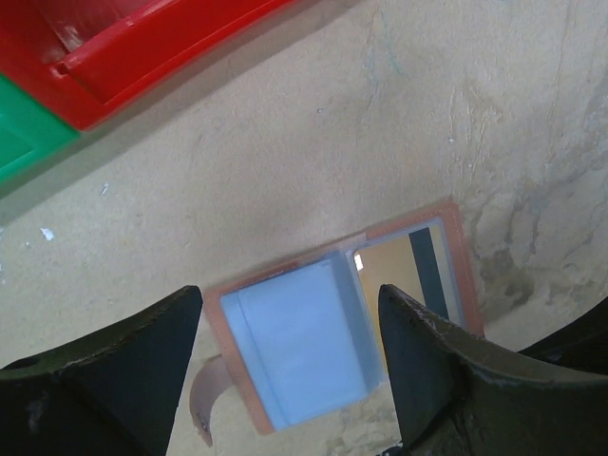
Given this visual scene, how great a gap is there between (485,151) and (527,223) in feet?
0.191

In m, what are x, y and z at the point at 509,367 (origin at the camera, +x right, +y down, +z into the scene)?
(0.037, 0.025, 0.068)

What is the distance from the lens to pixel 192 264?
0.661 feet

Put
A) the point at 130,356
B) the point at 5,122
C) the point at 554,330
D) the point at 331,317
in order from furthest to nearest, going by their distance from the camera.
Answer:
the point at 554,330, the point at 331,317, the point at 5,122, the point at 130,356

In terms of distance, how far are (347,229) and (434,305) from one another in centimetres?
7.6

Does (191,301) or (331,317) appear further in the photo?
(331,317)

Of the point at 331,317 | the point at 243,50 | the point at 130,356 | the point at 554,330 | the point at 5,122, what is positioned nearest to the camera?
the point at 130,356

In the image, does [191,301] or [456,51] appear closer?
[191,301]

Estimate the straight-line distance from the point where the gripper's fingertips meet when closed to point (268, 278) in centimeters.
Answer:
6.3

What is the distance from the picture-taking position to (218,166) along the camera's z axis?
0.193 m

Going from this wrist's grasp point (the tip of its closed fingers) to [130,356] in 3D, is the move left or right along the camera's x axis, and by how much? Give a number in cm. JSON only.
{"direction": "left", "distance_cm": 3.4}

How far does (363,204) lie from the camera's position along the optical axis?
0.696 ft

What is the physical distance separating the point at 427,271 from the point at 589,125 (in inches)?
5.39

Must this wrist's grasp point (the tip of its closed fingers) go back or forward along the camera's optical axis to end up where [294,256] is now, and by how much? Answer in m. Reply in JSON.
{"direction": "forward", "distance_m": 0.063}

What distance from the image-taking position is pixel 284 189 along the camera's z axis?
20.2 centimetres

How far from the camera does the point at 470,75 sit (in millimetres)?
207

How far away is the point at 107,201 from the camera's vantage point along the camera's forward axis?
0.186 m

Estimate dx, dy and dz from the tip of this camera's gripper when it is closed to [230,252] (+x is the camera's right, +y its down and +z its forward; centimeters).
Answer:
(-3.5, -1.3, 5.6)

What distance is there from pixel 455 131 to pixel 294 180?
0.098m

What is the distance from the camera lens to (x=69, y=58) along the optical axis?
5.15 inches

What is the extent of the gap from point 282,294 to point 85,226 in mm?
108

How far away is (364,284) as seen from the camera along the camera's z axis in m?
0.222

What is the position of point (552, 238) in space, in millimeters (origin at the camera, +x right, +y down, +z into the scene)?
(161, 5, 242)

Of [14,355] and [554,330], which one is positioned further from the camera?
[554,330]

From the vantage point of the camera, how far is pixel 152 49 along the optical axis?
0.141 meters

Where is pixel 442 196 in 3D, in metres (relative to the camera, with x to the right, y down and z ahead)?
(0.080, -0.021, 0.220)

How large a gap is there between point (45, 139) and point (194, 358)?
0.446 feet
